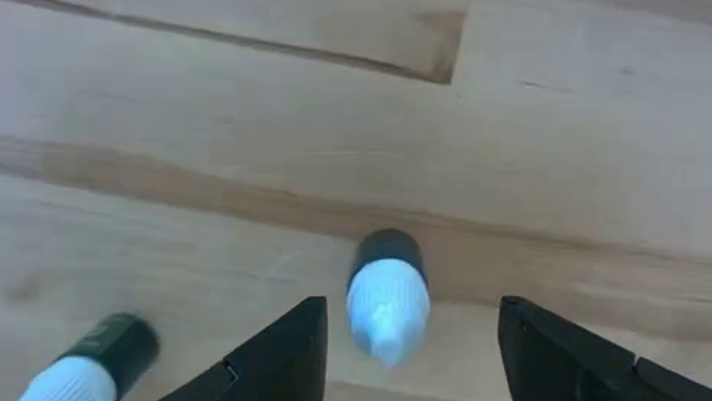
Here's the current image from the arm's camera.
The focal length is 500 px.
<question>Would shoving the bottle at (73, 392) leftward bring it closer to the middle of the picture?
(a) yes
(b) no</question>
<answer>(b) no</answer>
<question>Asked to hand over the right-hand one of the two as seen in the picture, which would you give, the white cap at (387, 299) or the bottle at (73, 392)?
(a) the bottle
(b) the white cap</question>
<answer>(b) the white cap</answer>
